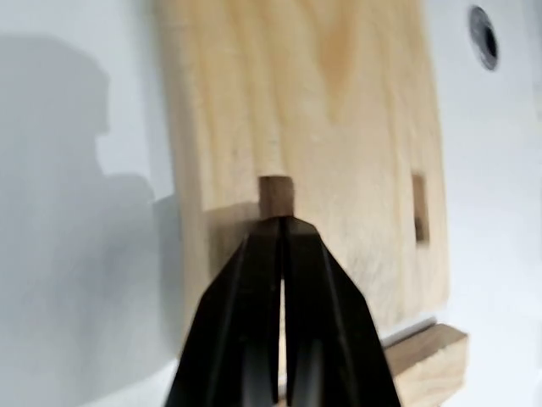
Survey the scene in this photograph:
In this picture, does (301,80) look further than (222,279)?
Yes

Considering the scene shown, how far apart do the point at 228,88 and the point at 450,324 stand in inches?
7.90

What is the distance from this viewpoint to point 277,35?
0.322 ft

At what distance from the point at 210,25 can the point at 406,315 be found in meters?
0.159

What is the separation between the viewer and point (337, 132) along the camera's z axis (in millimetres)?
111

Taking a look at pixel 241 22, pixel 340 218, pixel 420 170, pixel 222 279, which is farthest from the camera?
pixel 420 170

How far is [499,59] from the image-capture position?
23.8 cm

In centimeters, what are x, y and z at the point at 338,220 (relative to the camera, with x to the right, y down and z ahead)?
(2.7, 0.2, 11.1)

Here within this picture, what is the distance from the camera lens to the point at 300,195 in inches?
4.00

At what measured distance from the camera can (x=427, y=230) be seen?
0.142 m

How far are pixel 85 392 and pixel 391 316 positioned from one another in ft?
0.423

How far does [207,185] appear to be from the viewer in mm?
89

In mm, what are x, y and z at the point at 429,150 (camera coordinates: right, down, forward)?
(85, -36, 144)

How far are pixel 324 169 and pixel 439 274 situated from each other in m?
0.106

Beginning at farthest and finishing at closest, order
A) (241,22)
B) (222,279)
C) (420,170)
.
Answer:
(420,170)
(241,22)
(222,279)

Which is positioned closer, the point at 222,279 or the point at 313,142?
the point at 222,279

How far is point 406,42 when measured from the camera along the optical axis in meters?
0.135

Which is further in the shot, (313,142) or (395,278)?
(395,278)

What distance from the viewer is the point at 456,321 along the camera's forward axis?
182 mm

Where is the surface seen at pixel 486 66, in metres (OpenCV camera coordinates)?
(0.182, -0.128, 0.220)

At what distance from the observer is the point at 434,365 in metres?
0.155

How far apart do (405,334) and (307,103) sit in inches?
5.71

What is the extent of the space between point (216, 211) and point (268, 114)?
4.2 cm
